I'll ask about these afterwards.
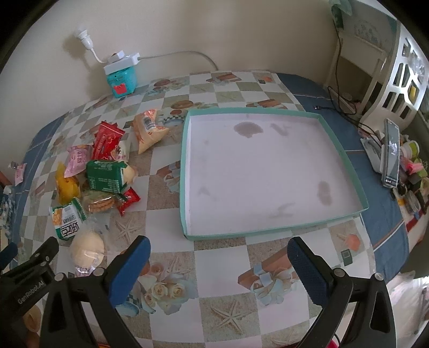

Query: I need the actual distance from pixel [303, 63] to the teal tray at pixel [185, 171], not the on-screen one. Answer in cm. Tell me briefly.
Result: They're about 61.0 cm apart.
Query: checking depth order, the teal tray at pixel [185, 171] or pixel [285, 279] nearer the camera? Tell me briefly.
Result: Pixel [285, 279].
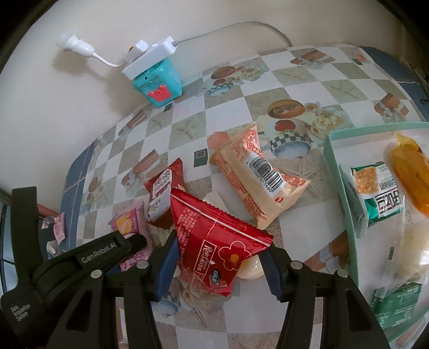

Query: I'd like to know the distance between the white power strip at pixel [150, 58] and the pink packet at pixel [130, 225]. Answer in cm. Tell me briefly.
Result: The distance is about 27.9 cm.
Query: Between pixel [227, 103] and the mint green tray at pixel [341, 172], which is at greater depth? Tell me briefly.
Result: Farther: pixel [227, 103]
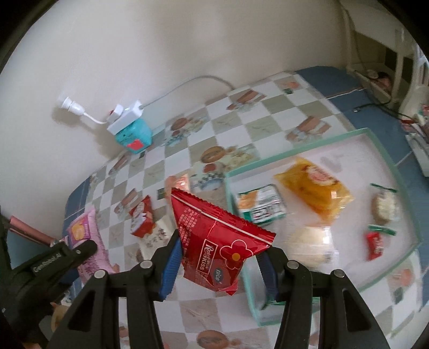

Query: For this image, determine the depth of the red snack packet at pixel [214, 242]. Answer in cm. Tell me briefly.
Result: Estimated at 9.3 cm.
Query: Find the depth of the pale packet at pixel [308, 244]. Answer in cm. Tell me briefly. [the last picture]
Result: The pale packet at pixel [308, 244] sits about 15.6 cm away.
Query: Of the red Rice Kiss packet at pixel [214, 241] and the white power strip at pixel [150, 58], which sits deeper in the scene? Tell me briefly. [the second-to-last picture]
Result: Probably the white power strip.
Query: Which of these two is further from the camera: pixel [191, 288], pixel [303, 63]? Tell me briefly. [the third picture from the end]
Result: Probably pixel [303, 63].
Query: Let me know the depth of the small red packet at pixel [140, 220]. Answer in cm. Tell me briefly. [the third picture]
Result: Close to 26.7 cm.
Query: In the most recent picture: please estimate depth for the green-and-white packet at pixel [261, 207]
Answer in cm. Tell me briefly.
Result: Roughly 21.3 cm from the viewpoint.
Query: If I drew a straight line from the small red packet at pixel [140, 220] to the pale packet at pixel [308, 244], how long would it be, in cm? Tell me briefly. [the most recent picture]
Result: It comes to 26.2 cm.
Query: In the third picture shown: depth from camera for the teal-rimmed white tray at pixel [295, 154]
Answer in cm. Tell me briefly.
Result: The teal-rimmed white tray at pixel [295, 154] sits about 23.9 cm away.
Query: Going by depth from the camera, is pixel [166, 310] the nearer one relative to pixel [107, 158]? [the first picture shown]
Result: yes
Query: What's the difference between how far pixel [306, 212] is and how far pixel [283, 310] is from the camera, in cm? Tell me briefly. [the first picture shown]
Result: Estimated 6.7 cm.
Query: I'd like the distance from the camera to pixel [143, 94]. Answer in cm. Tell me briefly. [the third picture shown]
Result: Roughly 36.0 cm from the viewpoint.
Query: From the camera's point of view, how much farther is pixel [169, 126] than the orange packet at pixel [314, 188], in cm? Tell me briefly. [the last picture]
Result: Around 25.0 cm deeper.
